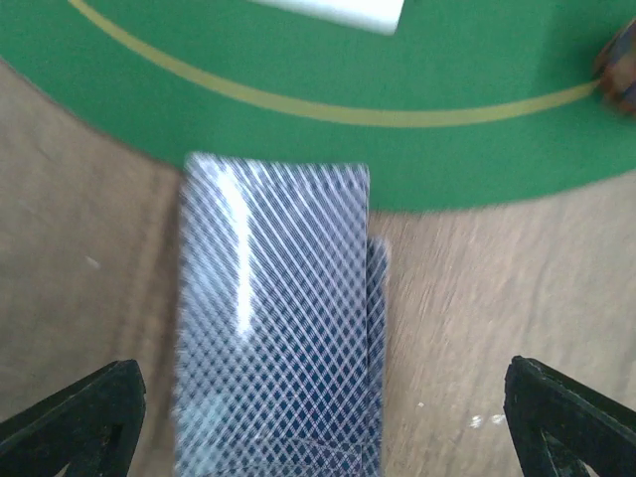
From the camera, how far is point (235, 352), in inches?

I'd say 4.7 inches.

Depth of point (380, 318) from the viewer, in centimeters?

The depth is 12.4 centimeters.

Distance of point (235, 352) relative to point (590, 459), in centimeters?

Around 9.0 centimeters, point to point.

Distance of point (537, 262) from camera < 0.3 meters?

Yep.

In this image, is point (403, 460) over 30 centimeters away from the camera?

Nope.

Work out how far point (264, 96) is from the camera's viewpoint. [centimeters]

Maybe 15.2 centimeters.

